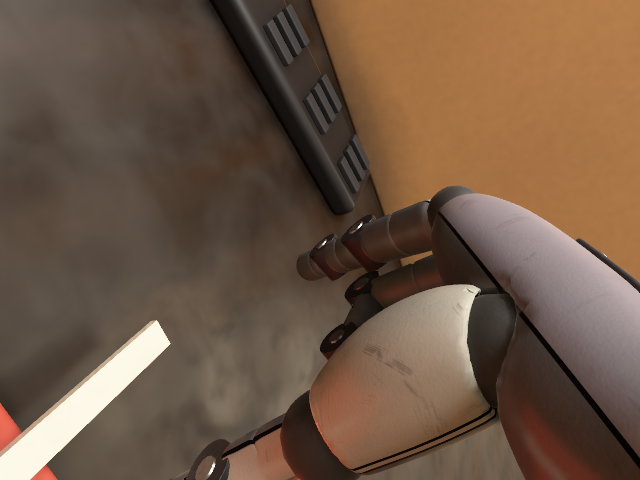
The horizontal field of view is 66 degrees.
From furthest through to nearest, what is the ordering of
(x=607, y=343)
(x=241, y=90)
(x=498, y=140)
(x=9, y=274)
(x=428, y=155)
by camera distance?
(x=428, y=155), (x=498, y=140), (x=241, y=90), (x=9, y=274), (x=607, y=343)

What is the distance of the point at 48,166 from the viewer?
0.17 metres

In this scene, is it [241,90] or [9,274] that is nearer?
[9,274]

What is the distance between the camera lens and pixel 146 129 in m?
0.20

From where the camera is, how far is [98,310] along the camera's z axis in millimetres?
172

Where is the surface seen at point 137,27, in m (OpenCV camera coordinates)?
(-0.078, -0.091, 0.211)

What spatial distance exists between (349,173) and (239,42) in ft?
0.33

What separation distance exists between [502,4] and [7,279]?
0.30 metres

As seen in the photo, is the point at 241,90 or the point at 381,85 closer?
the point at 241,90

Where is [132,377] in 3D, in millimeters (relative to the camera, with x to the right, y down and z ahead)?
(-60, 44, 158)

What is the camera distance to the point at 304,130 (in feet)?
0.93

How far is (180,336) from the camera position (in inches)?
7.88

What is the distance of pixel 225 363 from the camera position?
218 millimetres

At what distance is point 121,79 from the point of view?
19.9cm

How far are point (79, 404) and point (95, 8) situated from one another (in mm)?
150

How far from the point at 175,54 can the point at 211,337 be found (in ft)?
0.43

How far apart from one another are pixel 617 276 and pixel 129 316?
0.16m

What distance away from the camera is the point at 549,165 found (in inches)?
12.65

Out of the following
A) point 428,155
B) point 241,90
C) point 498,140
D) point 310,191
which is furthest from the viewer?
point 428,155

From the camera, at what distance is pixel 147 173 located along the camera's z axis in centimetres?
20.1

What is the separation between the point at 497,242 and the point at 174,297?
14.6cm

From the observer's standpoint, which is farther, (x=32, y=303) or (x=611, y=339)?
(x=32, y=303)

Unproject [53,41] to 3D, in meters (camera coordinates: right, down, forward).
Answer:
(-0.096, -0.071, 0.176)
